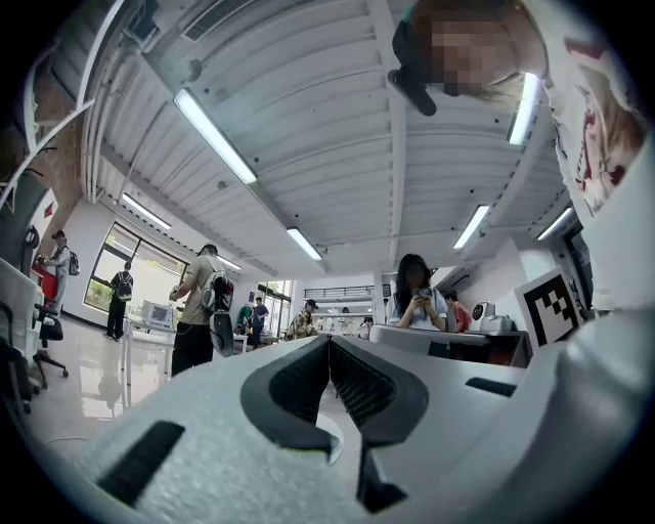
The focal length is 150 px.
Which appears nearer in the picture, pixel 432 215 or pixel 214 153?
pixel 214 153

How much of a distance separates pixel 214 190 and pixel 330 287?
4.150 metres

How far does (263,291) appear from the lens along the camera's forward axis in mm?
5583

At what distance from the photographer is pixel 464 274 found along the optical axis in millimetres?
4495

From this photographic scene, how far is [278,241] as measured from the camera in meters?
3.536

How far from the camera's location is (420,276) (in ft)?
3.522

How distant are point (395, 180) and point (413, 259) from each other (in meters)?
1.309

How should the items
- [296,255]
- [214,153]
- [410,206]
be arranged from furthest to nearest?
[296,255] → [410,206] → [214,153]

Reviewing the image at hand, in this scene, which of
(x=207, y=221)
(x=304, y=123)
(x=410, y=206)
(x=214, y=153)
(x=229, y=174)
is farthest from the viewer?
(x=207, y=221)

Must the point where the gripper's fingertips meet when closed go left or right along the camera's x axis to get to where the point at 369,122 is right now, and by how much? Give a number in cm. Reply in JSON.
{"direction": "right", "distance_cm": 43.6}

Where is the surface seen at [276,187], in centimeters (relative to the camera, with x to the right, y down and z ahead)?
(-77.9, -111.0, 214.2)

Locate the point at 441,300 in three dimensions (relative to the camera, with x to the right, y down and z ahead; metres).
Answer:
(0.864, 0.300, 1.010)

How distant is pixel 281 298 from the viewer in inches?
232.42

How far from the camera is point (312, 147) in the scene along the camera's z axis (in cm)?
160.0

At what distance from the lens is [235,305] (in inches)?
206.92

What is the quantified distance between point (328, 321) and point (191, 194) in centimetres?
409.3

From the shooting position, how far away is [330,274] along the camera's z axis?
481.6 cm

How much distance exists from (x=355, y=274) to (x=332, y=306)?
119.6 centimetres

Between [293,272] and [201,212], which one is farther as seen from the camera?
[293,272]

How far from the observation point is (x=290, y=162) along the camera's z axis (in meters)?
1.756

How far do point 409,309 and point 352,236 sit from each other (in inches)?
98.97

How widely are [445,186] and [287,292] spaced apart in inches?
226.40

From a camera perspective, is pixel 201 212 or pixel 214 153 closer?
pixel 214 153

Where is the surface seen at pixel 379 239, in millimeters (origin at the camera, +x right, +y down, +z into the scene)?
(1043, -437, 3076)

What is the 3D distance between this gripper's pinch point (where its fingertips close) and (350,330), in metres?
3.984

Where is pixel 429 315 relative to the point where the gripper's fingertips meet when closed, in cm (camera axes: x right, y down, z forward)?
(69.0, 32.5, 81.7)

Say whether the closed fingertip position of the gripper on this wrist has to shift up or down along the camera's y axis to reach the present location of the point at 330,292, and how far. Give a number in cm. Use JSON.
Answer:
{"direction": "down", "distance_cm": 97.8}
